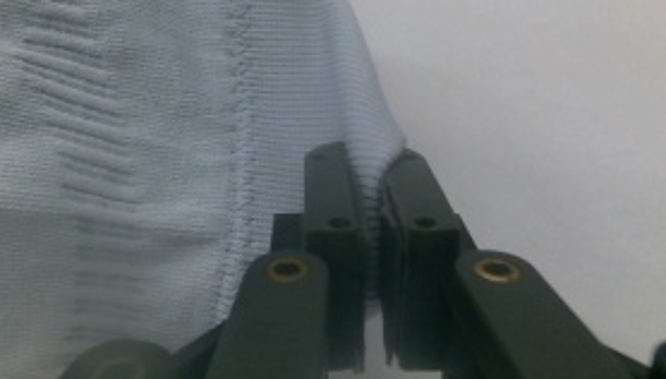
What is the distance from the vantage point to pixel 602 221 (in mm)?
152

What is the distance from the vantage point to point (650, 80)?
7.26 inches

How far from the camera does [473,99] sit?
18.7 cm

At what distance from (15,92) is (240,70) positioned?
0.190 ft

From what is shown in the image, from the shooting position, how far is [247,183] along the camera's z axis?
127mm

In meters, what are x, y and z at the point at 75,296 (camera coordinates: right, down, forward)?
(-0.052, 0.022, 0.105)

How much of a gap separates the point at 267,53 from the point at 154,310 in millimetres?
73

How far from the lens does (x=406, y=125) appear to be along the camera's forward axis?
182 millimetres

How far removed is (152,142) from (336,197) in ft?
0.171

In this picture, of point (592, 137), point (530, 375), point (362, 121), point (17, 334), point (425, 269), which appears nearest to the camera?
point (530, 375)

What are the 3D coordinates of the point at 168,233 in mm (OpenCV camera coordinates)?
(-36, 10, 114)

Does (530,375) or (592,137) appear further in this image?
(592,137)

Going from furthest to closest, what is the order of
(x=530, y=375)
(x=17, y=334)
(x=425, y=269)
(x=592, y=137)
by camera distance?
(x=592, y=137), (x=17, y=334), (x=425, y=269), (x=530, y=375)

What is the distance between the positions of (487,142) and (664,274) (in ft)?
0.203

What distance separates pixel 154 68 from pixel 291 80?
0.036 meters

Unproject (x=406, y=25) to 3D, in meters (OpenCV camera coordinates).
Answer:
(0.031, -0.070, 0.218)

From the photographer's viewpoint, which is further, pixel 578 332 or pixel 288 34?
pixel 288 34

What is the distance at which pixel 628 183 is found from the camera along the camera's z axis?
0.159 m

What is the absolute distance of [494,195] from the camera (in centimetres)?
16.1

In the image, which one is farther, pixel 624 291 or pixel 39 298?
pixel 624 291

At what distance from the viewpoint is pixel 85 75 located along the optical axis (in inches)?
4.25

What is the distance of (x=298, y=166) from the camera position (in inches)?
5.17

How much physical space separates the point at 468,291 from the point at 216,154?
78mm
